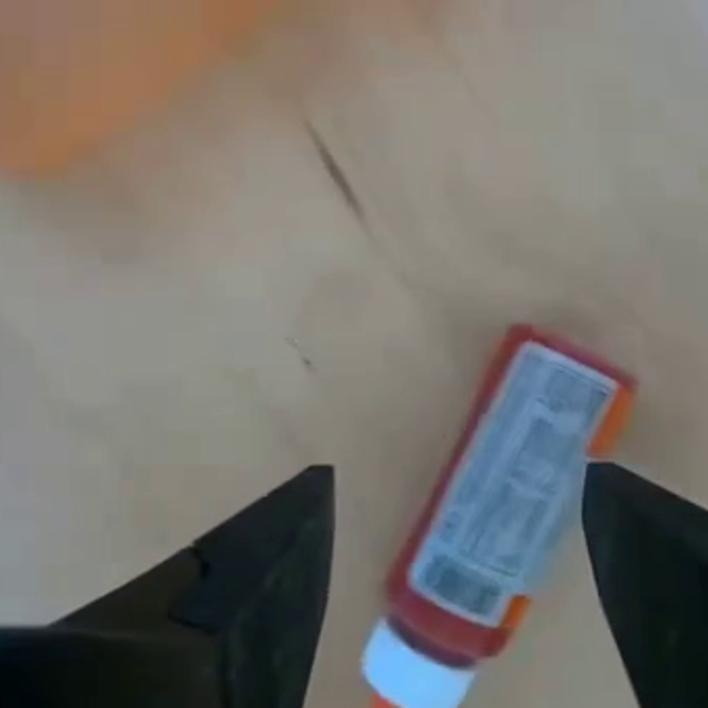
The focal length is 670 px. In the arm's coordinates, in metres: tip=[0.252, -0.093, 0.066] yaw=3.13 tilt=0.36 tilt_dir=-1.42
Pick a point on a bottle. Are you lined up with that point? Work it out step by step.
Bottle: pixel (553, 400)
Spot straight below the gripper: (462, 465)
Error right in the image ≈ 0.020 m
Error up in the image ≈ 0.014 m
Image right, in the arm's axes = (cos(yaw), sin(yaw)) = (cos(3.13), sin(3.13)) = (-1.000, 0.012)
Image up, in the arm's axes = (-sin(yaw), cos(yaw)) = (-0.012, -1.000)
Move = error right × image right + error up × image up = 0.020 × (-1.000, 0.012) + 0.014 × (-0.012, -1.000) = (-0.020, -0.014) m
New position = tip + move = (0.252, -0.093) + (-0.020, -0.014) = (0.232, -0.107) m
Distance to move = √((-0.020)² + (-0.014)²) = 0.024 m
Lined up (within 0.02 m)? 0.024 ≥ 0.02, so no
